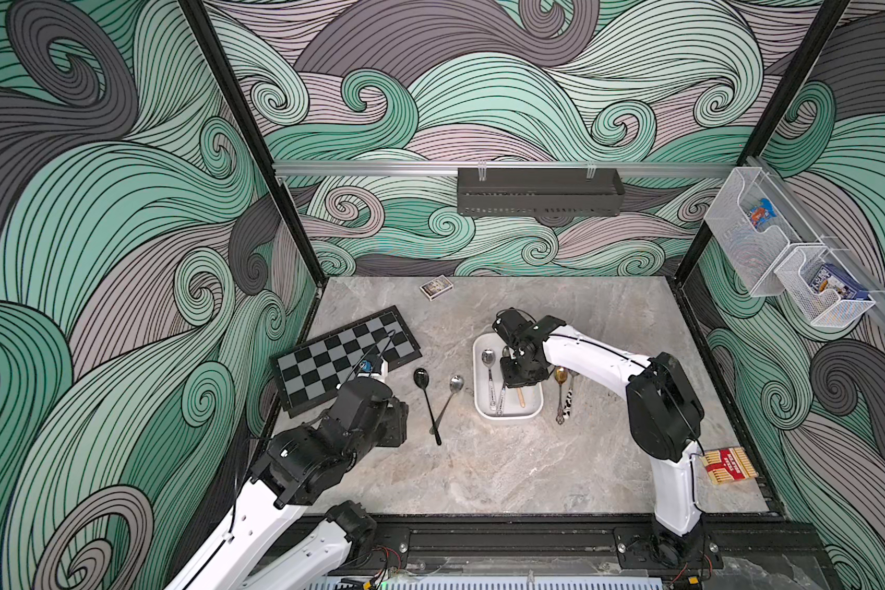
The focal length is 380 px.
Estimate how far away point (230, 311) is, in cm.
84.7
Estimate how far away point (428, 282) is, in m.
1.212
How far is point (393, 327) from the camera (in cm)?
106.3
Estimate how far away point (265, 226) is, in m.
0.985
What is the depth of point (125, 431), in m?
0.594
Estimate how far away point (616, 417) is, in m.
0.935
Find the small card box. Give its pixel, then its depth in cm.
(434, 287), 119.1 cm
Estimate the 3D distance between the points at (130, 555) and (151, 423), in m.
0.201
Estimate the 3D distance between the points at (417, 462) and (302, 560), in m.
0.322
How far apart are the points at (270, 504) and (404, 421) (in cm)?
23.4
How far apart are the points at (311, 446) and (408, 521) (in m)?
0.451
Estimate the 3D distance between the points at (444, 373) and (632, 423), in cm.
56.8
